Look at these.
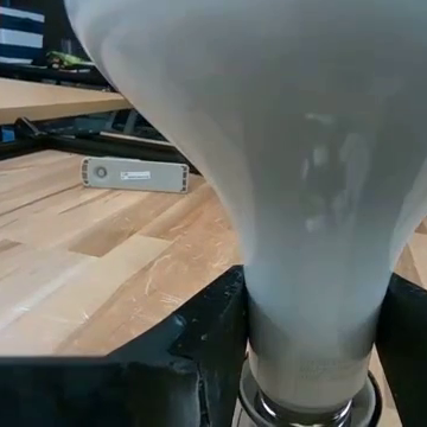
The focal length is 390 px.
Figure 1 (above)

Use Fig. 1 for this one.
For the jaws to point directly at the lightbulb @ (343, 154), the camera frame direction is up.
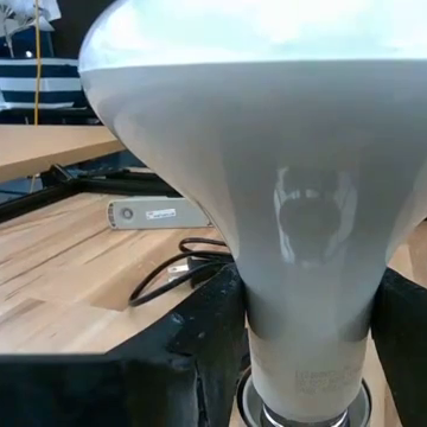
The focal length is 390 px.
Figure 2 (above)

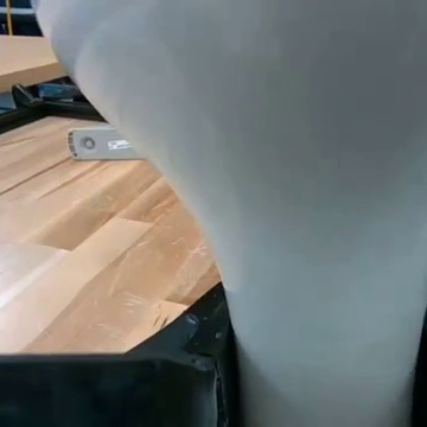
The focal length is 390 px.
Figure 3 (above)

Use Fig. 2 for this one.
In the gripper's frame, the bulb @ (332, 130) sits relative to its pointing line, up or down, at 4.8 cm up.
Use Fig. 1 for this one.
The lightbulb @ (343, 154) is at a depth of 6.0 cm.
